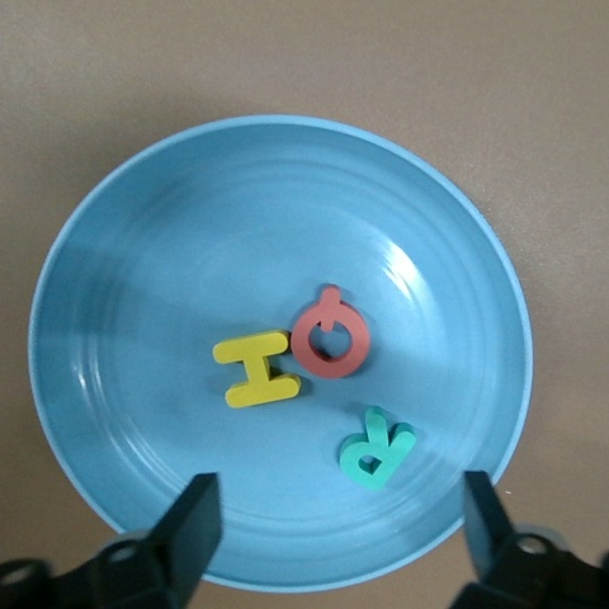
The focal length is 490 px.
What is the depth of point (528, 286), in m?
0.22
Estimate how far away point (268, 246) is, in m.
0.20
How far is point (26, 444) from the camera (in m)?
0.22
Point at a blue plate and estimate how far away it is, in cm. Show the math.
Pixel: (215, 235)
Edge pixels: (61, 231), (503, 470)
Span in pixels = √((503 − 61)² + (470 − 231)²) = 502 px
Real span ≈ 19.5 cm
Depth = focal length × real span / span in pixels = 490 × 19.5 / 502 = 19.0 cm
